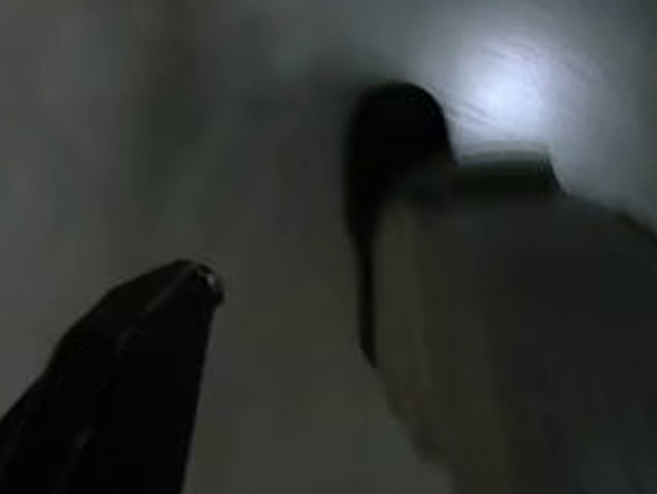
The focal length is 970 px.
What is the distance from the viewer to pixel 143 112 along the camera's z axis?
643mm

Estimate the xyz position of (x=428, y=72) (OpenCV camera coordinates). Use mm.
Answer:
(66, -115, 629)

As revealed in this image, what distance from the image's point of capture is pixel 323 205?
0.650 meters

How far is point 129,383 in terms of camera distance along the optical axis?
0.285 ft

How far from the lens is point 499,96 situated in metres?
0.629

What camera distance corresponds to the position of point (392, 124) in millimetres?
621

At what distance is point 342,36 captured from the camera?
628mm

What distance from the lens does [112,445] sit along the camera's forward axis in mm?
83

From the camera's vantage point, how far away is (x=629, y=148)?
632 mm

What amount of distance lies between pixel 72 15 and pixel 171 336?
0.575m

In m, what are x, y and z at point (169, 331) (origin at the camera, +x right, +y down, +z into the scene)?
(-0.015, 0.008, 0.098)

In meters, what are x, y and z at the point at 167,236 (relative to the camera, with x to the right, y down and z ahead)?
(-0.105, -0.008, 0.656)

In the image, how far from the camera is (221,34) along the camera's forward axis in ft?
2.072

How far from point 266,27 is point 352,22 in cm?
5.5
